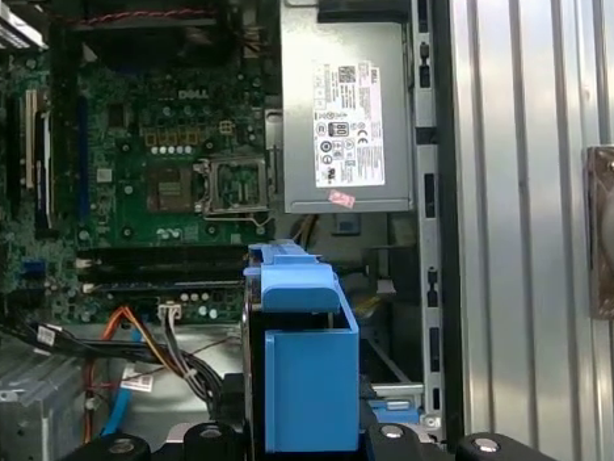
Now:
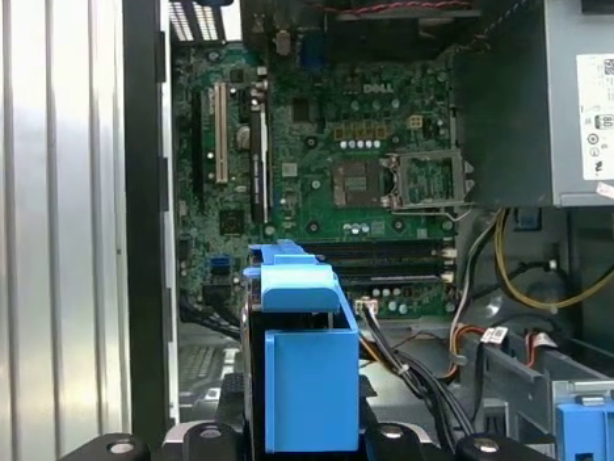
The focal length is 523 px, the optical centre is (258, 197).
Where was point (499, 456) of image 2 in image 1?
on the gripper
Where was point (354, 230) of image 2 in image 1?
[165, 235]
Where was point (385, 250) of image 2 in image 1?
[196, 255]
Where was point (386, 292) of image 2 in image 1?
[195, 296]
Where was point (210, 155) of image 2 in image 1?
[22, 161]
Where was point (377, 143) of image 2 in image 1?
[188, 149]
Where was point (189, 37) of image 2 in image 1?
[0, 45]
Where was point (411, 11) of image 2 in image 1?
[144, 20]
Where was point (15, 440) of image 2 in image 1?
out of view
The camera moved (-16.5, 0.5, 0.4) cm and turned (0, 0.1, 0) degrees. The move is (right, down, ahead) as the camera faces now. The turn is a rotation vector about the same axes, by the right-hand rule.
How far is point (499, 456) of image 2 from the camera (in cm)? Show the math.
In image 1: it moves with the camera, so can't triangulate
Depth by eye ≈ 10.5 cm
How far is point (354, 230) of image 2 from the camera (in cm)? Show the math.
In image 1: (165, 235)
Lens distortion: small
Without the rotation = (165, 235) rotated by (0, -0.1, 0) degrees = (164, 235)
Disparity in x = 164 - 354 = -190 px
Pixels from centre = 164 - 258 = -94 px
Depth = (focal length · move right - pixels from centre · move ahead) / disparity = (523 · (-16.5) - (-94) · 0.4) / (-190) = (-8629.5 - (-37.6)) / (-190) = -8591.9 / (-190) = 45.2 cm
